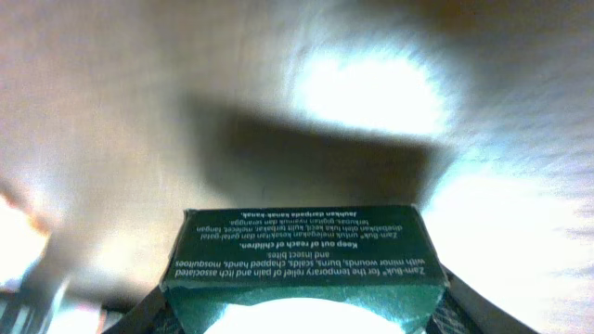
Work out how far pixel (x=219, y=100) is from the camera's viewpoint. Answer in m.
0.068
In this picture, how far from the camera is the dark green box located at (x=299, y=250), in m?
0.062
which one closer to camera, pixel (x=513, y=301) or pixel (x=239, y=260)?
pixel (x=239, y=260)
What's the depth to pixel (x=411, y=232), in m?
0.065
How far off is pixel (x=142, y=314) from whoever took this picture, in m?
0.060
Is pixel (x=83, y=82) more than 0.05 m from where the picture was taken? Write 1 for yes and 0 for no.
1
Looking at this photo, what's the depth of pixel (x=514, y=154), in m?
0.064
